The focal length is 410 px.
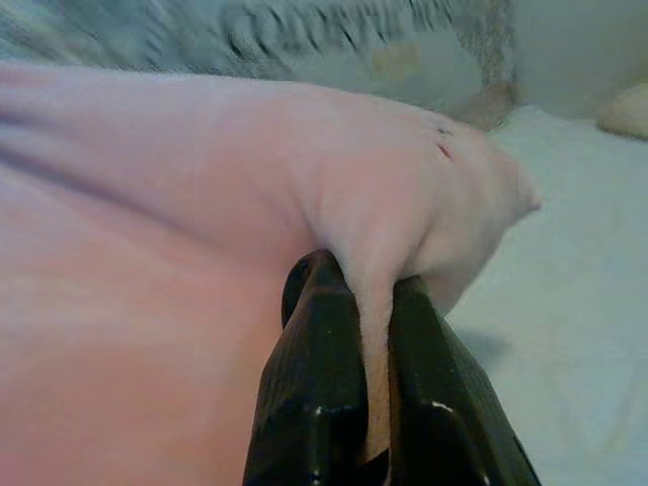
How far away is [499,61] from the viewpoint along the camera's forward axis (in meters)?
1.009

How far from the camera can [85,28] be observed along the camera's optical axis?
0.358m

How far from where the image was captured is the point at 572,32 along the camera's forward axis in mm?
970

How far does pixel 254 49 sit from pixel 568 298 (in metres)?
0.453

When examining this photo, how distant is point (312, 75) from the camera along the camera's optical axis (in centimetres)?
56.4

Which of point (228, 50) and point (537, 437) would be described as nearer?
point (537, 437)

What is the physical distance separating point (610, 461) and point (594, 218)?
40.6 centimetres

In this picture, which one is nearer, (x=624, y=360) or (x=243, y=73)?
(x=624, y=360)

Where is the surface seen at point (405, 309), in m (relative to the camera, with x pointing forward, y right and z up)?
(0.069, 0.014, -0.012)

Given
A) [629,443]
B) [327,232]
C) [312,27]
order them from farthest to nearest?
[312,27]
[629,443]
[327,232]

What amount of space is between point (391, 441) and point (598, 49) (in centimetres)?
119.7

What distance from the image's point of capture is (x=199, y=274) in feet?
0.395

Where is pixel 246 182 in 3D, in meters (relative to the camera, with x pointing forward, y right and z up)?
(0.112, -0.021, 0.016)

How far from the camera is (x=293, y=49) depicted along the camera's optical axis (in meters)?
0.533

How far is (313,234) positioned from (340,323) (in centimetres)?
3.3

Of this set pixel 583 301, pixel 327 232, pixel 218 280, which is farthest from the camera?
pixel 583 301

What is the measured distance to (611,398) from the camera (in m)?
0.330

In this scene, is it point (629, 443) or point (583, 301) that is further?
point (583, 301)

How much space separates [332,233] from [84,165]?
0.092 m

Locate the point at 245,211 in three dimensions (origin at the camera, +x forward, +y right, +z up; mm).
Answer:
(112, -21, 8)

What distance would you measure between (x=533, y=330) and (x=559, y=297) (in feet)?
0.233

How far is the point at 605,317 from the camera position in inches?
16.18

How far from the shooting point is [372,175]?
92 millimetres
